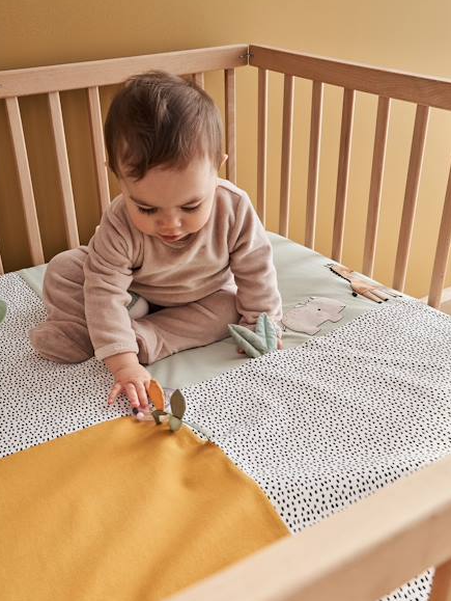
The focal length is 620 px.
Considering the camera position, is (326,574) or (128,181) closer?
(326,574)

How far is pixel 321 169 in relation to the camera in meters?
1.94

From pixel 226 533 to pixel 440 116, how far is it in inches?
72.1

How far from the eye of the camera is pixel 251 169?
1829 millimetres

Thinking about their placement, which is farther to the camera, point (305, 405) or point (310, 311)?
point (310, 311)

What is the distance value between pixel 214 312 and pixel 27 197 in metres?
0.55

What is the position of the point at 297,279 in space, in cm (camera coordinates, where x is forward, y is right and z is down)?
(132, 15, -4)

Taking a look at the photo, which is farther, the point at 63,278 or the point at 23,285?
the point at 23,285

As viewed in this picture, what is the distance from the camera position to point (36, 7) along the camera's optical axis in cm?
134

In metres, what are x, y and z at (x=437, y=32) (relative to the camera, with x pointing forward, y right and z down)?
(1.98, 0.68, -0.86)

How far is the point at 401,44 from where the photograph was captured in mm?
1927

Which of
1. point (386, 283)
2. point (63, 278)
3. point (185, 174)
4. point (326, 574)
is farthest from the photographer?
point (386, 283)

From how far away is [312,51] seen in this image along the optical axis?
176 cm

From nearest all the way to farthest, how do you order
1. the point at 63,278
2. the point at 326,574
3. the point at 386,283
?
the point at 326,574, the point at 63,278, the point at 386,283

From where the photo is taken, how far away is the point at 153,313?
1.15 m

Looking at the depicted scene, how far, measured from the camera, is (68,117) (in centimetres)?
149

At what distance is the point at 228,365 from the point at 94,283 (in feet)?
0.86

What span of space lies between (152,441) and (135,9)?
1.07 meters

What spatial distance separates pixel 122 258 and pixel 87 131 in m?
0.63

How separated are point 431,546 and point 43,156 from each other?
53.4 inches

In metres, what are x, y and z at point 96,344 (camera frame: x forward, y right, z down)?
(1.00, -0.21, 0.07)

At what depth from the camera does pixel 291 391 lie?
3.16ft

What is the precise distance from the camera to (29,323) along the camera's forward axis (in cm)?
118
